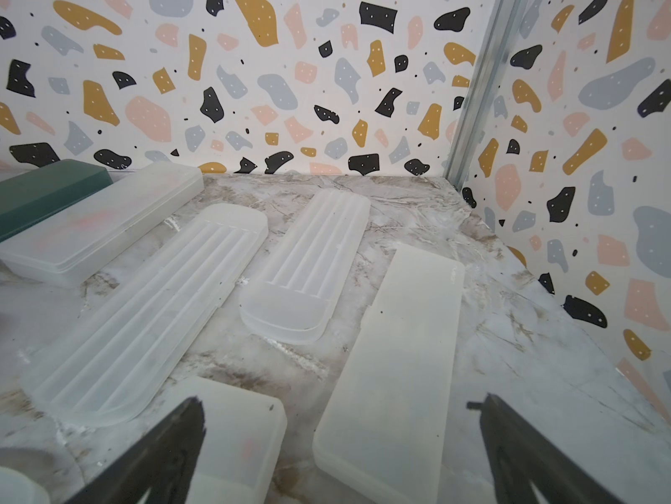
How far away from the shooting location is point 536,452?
6.9 centimetres

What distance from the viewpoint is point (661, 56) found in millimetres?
240

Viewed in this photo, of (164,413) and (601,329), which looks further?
(601,329)

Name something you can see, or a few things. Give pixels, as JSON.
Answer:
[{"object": "frosted clear cases", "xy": [390, 363]}]

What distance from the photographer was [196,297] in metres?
0.242

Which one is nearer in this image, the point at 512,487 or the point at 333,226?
the point at 512,487

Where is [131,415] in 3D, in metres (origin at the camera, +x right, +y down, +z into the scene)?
(-0.125, 0.093, 0.177)

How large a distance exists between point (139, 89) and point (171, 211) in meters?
0.189

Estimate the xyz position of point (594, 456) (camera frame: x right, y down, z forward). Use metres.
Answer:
(0.166, 0.122, 0.177)

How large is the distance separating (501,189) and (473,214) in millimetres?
75

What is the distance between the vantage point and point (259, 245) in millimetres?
300

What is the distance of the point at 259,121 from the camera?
441 millimetres

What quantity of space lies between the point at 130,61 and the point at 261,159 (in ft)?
0.654

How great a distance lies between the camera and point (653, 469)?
174 mm

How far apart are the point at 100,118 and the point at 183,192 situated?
191 mm

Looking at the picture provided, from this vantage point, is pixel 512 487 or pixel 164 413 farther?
pixel 164 413

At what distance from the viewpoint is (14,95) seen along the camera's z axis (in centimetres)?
38.3

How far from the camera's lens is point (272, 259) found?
0.904ft
